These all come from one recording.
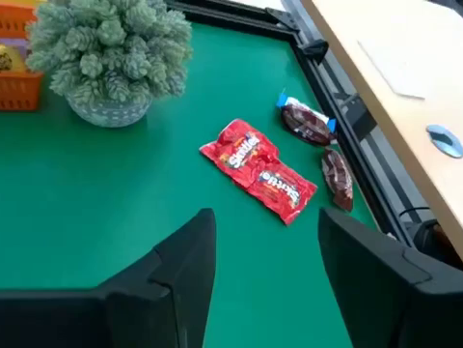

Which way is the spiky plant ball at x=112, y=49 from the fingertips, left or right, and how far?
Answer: left by 0.116 m
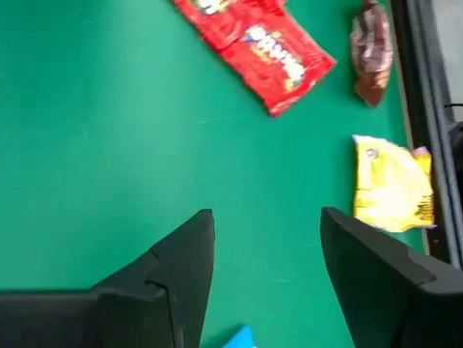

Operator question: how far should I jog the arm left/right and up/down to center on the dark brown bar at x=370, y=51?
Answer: right by 0.098 m, then up by 0.058 m
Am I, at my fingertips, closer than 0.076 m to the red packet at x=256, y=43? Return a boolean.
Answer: false
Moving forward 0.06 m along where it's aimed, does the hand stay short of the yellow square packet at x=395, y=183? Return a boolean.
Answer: true
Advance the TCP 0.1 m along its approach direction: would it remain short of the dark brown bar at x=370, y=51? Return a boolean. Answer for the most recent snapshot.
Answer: true
